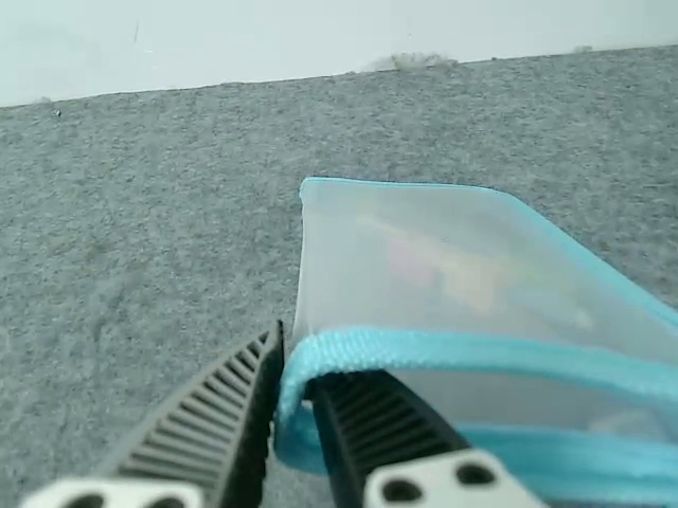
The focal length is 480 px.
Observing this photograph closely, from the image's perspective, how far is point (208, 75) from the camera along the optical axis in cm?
43.4

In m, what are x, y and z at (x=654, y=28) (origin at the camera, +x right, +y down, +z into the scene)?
(0.293, -0.211, 0.440)

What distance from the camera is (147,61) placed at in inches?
16.72

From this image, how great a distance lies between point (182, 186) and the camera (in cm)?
33.8

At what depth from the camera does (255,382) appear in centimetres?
10.2

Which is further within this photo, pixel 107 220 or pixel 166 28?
pixel 166 28

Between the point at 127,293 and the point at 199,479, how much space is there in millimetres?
218

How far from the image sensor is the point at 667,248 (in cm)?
27.4

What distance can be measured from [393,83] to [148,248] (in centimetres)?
25.4

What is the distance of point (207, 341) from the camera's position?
0.25 m

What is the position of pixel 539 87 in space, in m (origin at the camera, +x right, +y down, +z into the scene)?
(0.168, -0.140, 0.400)

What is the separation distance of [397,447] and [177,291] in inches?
8.41

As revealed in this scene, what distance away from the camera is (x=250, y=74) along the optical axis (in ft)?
1.43

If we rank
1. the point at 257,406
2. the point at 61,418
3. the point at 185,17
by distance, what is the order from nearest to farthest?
the point at 257,406 → the point at 61,418 → the point at 185,17

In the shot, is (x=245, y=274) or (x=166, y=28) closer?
(x=245, y=274)

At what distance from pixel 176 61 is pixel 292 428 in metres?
0.40

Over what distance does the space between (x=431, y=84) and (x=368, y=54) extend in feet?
0.21

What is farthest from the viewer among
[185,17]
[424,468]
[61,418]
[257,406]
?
[185,17]

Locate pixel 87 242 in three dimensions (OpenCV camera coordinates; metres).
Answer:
(-0.158, -0.008, 0.304)

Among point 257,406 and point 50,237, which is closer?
point 257,406

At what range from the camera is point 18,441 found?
21.5 centimetres

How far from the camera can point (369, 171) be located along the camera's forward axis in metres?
0.34

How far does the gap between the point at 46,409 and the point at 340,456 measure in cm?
19.9
